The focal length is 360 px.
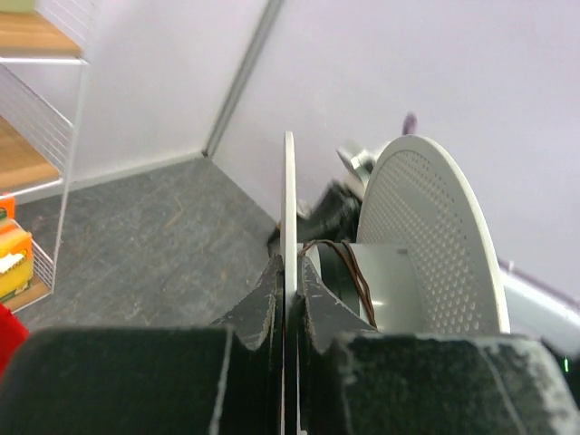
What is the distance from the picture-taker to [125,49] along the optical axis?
2.096ft

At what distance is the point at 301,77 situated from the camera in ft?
2.87

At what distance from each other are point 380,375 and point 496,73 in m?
0.80

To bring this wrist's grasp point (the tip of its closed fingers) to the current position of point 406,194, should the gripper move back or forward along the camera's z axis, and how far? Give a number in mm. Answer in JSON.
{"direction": "forward", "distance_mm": 35}

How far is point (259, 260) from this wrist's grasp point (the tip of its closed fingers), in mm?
719

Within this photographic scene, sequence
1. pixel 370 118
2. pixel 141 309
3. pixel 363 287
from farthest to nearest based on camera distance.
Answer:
1. pixel 370 118
2. pixel 141 309
3. pixel 363 287

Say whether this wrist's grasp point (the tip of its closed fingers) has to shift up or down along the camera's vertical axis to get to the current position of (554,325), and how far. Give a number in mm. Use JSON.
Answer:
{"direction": "down", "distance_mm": 121}

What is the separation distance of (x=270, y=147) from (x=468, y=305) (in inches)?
35.18

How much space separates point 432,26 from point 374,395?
0.83 metres

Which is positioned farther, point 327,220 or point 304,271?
point 327,220

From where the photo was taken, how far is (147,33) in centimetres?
65.2

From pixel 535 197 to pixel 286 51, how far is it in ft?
2.12

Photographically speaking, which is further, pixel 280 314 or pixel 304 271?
pixel 304 271

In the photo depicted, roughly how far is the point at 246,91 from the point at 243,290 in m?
0.54

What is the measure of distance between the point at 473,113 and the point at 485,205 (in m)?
0.20

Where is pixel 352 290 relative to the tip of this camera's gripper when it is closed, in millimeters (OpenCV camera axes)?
(28, 14, 15)

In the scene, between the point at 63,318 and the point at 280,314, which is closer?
the point at 280,314

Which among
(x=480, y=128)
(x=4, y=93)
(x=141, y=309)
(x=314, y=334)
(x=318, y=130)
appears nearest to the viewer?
(x=314, y=334)

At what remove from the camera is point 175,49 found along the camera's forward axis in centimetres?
72.8

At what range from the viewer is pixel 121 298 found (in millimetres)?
622

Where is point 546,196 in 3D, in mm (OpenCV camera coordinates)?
(500, -44, 702)

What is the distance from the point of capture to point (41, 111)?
1.350 ft

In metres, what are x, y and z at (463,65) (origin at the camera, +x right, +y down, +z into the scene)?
(0.334, -0.304, 0.701)

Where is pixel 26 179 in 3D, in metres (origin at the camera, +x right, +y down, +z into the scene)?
(-0.305, -0.044, 0.399)

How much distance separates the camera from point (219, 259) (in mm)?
797

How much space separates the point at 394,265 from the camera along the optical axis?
0.17 metres

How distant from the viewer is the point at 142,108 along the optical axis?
772 millimetres
